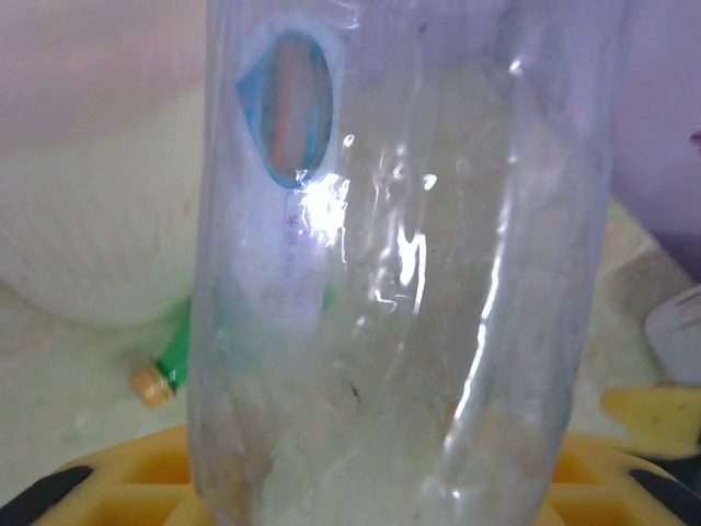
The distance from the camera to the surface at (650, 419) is 0.285 m.
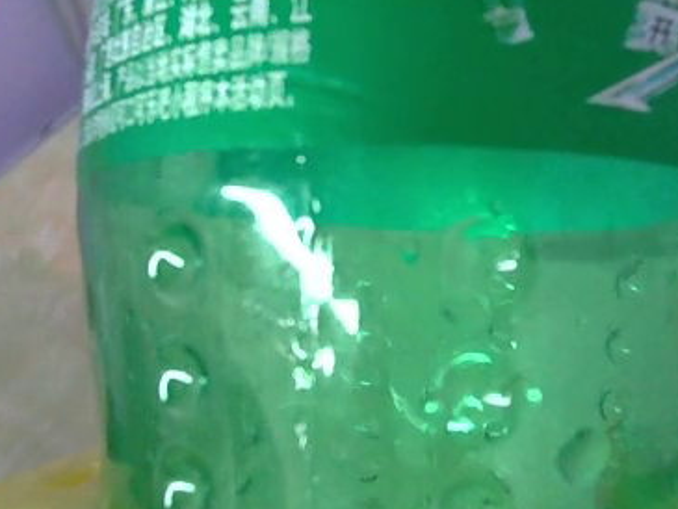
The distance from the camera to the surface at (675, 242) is 0.065 m.
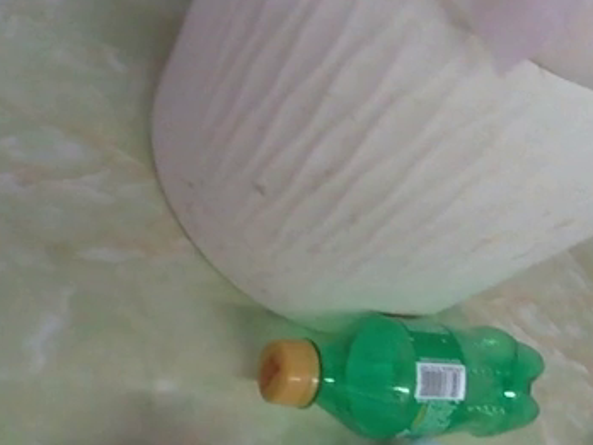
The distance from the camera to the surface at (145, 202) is 0.355 m.
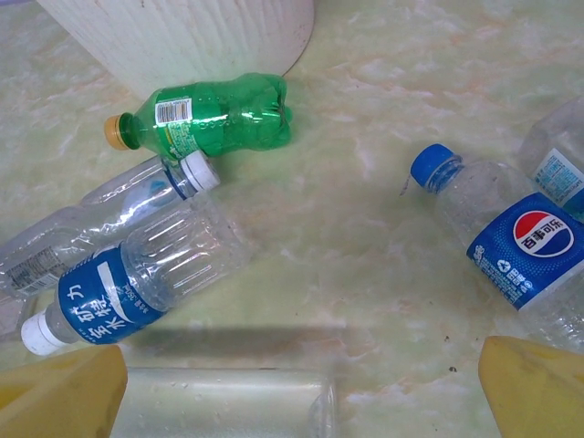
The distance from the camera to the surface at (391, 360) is 0.227 m.
